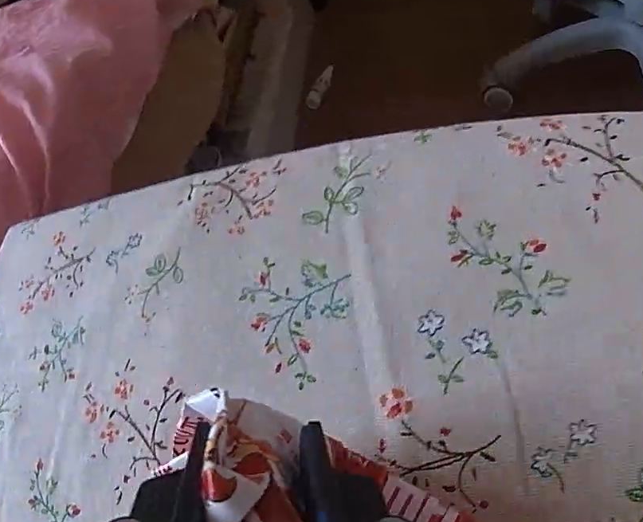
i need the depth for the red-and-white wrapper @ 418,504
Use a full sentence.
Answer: From where the picture was taken, the red-and-white wrapper @ 418,504 is about 108 millimeters away.
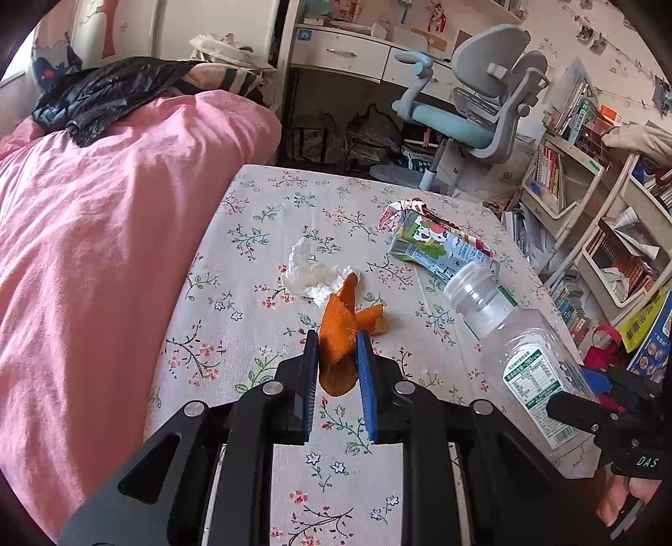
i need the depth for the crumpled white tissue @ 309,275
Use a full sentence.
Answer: From where the picture was taken, the crumpled white tissue @ 309,275 is about 231 millimeters away.
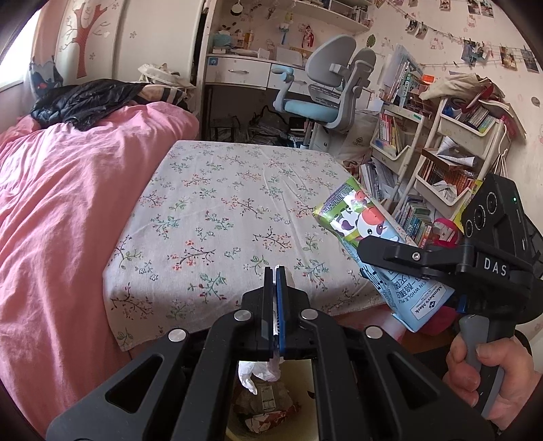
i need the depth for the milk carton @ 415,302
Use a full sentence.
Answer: From where the picture was taken, the milk carton @ 415,302 is about 105 millimeters away.
